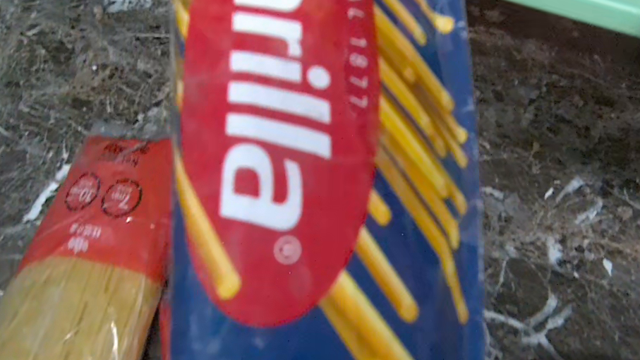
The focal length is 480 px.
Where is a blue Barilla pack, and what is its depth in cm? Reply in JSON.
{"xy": [328, 342], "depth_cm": 5.9}
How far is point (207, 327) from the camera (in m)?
0.061
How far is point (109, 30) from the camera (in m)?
0.323
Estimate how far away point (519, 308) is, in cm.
26.2
